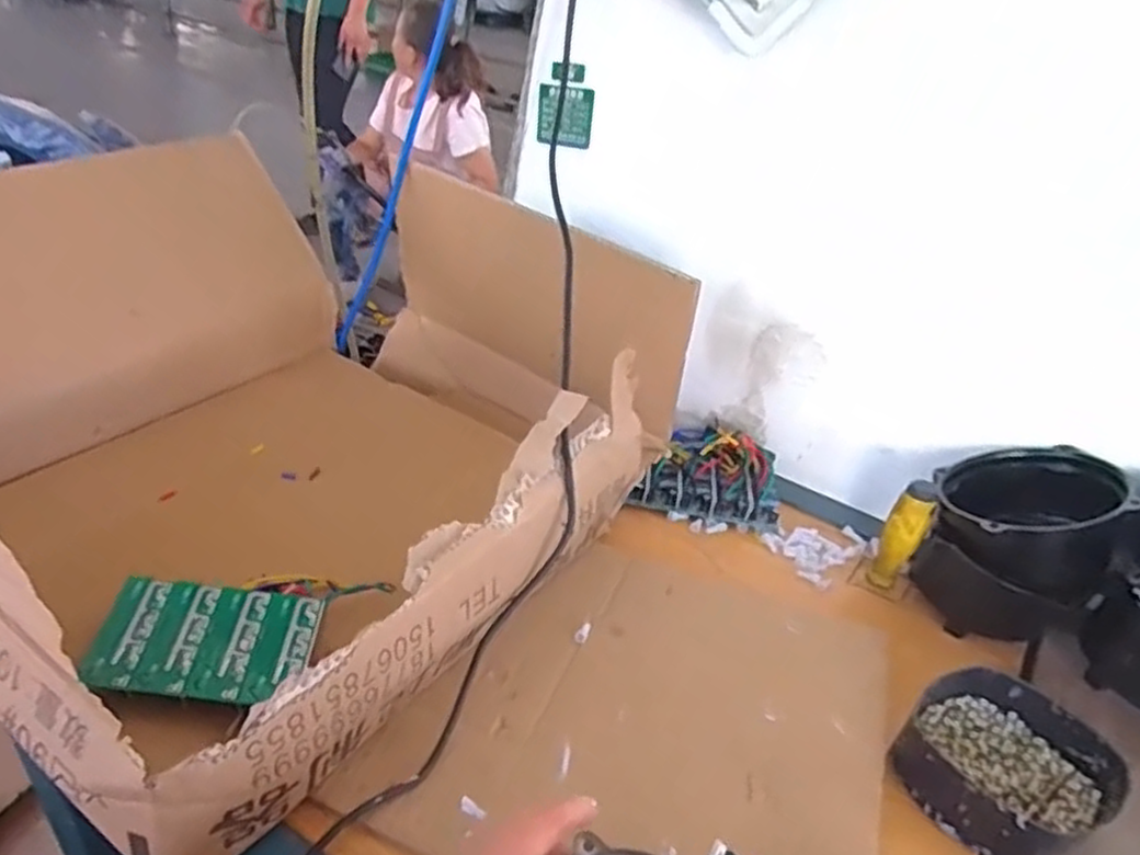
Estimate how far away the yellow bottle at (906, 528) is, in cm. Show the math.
Endpoints: (931, 481), (873, 586)
Real span ≈ 10.3 cm
Apparent span = √((931 − 873)² + (586 − 481)²) = 120 px
Focal length ≈ 800 px
Distance from the camera = focal length × real span ÷ apparent span = 800 × 10.3 ÷ 120 = 68.7 cm
